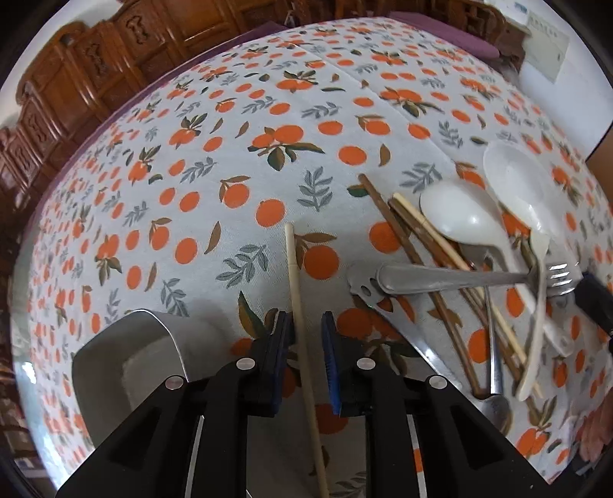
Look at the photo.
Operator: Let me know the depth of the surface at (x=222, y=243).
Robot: 15.7 cm
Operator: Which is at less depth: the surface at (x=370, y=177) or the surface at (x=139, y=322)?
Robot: The surface at (x=139, y=322)
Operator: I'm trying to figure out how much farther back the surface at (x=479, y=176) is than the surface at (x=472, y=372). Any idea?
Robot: 3.9 cm
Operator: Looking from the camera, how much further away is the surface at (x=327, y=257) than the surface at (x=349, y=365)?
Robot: 6.3 cm
